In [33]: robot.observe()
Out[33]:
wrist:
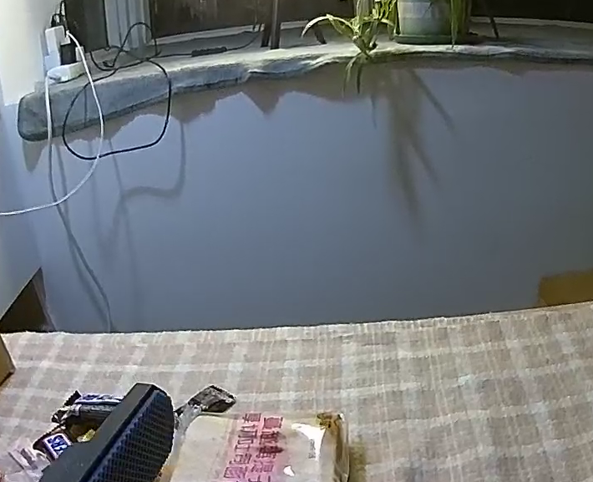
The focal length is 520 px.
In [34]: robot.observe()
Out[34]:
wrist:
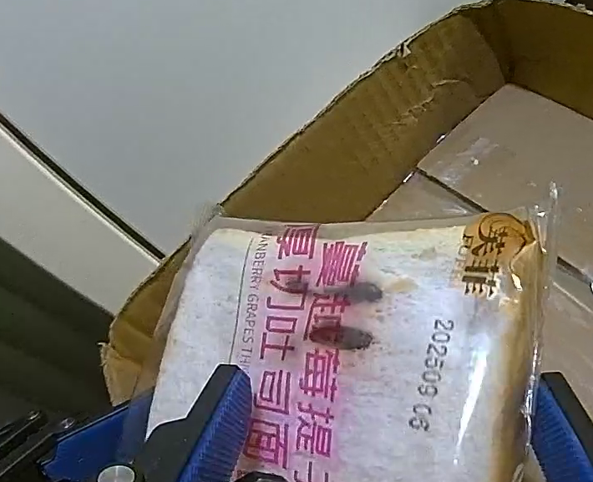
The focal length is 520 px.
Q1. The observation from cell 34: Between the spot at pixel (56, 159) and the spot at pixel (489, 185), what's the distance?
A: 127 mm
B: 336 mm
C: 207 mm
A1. C

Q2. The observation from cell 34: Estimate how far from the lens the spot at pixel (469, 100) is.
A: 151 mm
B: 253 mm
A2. B

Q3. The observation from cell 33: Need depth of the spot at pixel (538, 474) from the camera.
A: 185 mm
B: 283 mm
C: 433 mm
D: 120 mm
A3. B

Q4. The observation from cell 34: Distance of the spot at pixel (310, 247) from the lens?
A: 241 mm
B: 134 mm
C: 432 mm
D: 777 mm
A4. B

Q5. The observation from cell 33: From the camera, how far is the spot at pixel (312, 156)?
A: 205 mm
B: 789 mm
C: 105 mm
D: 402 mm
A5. B

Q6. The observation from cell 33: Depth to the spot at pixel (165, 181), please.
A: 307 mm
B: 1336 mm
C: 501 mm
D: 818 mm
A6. D

